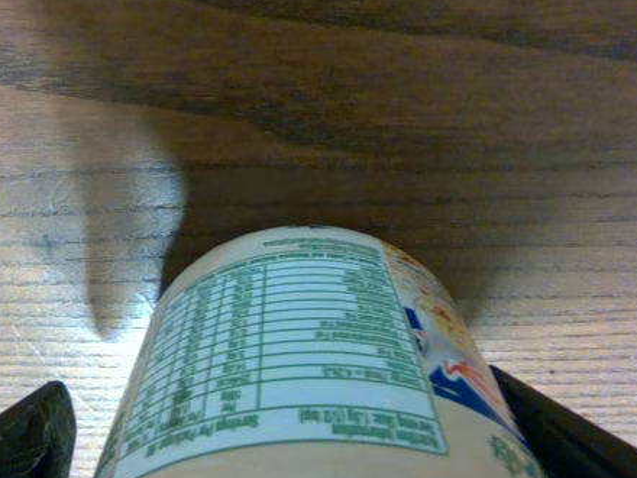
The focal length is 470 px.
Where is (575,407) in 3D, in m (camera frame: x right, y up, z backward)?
(0.063, -0.042, -0.123)

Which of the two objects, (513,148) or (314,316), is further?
(513,148)

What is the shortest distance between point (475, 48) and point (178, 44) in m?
0.05

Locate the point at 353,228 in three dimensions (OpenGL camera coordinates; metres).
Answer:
(0.007, 0.002, -0.094)

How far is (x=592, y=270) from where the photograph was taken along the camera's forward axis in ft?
0.34

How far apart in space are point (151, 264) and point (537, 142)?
77 millimetres

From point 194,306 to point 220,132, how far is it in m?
0.03

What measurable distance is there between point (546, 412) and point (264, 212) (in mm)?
57

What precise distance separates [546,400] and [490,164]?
0.134 ft

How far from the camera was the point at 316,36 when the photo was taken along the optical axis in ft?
0.25

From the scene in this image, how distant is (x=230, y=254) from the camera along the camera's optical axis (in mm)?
86

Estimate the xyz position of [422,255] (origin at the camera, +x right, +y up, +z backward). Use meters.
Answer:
(0.020, -0.003, -0.098)

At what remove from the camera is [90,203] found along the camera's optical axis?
0.285 feet

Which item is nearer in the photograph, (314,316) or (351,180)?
(314,316)

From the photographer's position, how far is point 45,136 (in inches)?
3.14

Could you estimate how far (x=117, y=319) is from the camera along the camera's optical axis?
101mm

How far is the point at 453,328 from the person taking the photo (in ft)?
0.26

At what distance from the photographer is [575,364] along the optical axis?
0.380ft

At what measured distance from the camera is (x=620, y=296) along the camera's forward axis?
10.7 cm

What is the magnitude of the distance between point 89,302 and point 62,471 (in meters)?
0.03
